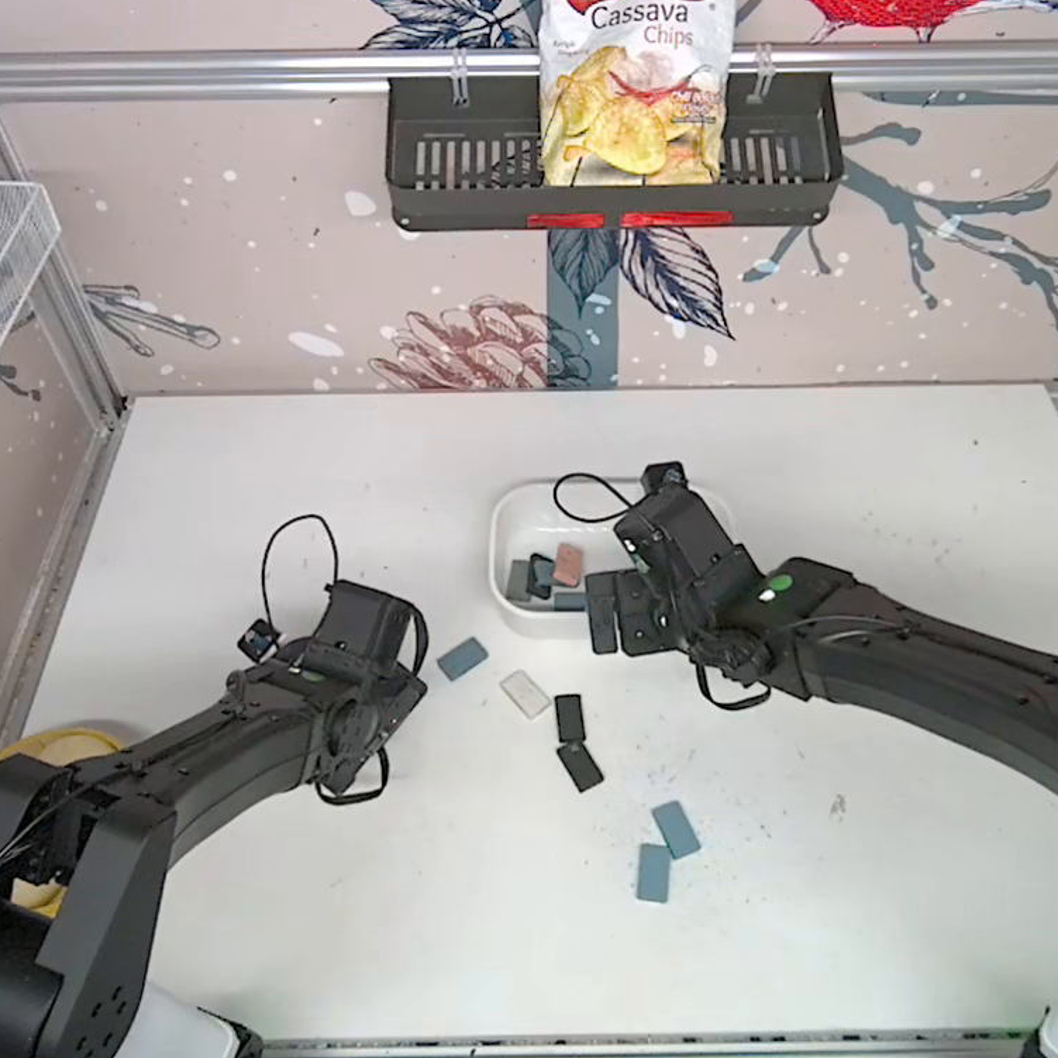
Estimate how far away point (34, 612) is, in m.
1.10
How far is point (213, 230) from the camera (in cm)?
111.2
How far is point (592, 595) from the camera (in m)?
0.82
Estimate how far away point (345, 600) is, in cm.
74.7
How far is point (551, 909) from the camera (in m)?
0.86
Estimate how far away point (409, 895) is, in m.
0.87
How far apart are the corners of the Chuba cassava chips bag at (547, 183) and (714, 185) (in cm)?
14.7
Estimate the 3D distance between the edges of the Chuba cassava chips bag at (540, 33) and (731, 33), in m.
0.16
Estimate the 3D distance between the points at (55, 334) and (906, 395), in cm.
101.0
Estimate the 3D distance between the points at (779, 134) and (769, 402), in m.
0.36
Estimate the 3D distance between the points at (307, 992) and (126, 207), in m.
0.79
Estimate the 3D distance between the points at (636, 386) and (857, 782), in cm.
55.3
